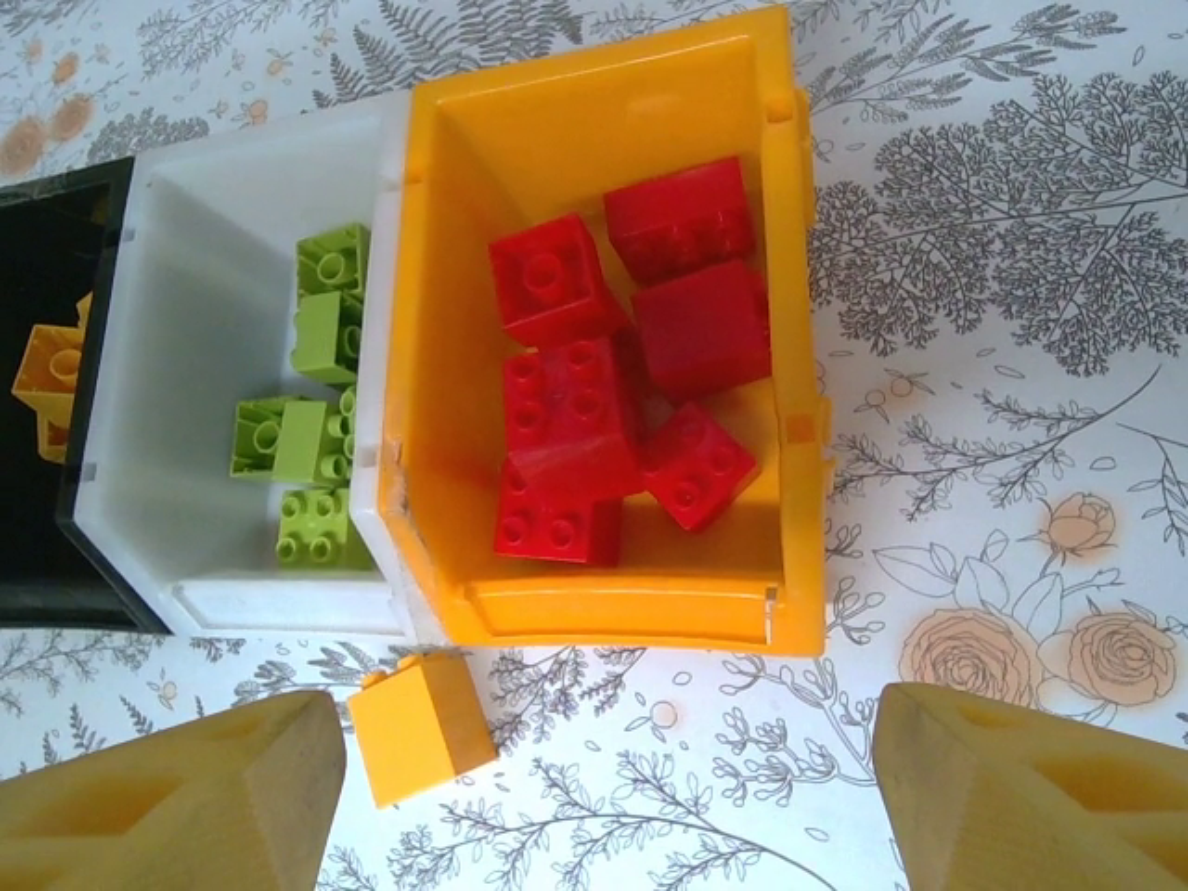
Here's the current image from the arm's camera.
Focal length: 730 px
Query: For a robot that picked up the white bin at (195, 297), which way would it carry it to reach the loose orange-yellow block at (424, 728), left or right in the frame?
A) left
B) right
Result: B) right
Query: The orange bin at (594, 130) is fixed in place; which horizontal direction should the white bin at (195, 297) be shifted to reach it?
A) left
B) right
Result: B) right
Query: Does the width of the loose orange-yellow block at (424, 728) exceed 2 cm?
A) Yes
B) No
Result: A) Yes
